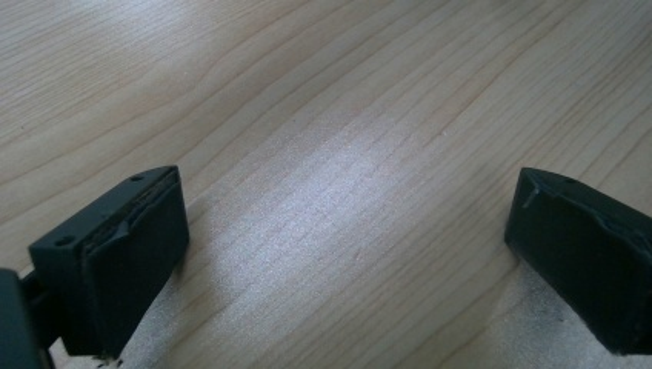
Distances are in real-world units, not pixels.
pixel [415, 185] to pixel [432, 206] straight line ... 8 millimetres
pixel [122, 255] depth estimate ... 63 millimetres
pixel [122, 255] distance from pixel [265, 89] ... 74 millimetres
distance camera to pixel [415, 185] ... 104 millimetres
